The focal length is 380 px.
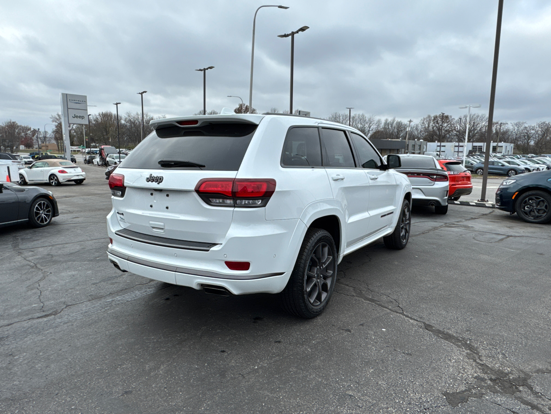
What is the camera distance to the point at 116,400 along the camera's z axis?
238cm

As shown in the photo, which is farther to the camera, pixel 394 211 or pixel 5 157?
pixel 5 157

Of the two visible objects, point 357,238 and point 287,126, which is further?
point 357,238

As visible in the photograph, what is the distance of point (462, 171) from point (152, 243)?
11.0 metres

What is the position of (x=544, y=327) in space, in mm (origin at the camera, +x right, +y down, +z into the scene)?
(2452, 1098, 3439)

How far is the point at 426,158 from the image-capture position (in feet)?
34.4

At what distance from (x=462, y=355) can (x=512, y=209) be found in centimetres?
806

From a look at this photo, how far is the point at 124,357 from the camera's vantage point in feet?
9.44

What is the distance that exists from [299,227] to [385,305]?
1.48 metres

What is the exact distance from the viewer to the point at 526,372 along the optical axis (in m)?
2.71

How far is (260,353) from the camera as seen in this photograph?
294cm

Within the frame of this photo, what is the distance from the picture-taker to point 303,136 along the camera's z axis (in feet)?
11.7

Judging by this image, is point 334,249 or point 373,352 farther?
point 334,249

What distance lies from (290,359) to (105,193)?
16.3 metres

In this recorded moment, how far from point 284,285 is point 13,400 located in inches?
77.1

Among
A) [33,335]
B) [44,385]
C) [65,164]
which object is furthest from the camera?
[65,164]

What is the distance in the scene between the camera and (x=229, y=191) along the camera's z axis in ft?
9.18

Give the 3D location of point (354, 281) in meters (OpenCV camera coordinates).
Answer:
(0.97, 0.91, 4.63)

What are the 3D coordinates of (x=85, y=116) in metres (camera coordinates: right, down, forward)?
(-21.05, -10.02, 41.78)

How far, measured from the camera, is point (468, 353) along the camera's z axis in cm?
296

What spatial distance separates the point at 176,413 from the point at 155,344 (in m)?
0.90

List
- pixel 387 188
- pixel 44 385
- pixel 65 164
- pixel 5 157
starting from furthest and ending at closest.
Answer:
pixel 5 157 > pixel 65 164 > pixel 387 188 > pixel 44 385

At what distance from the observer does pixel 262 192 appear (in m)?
2.83
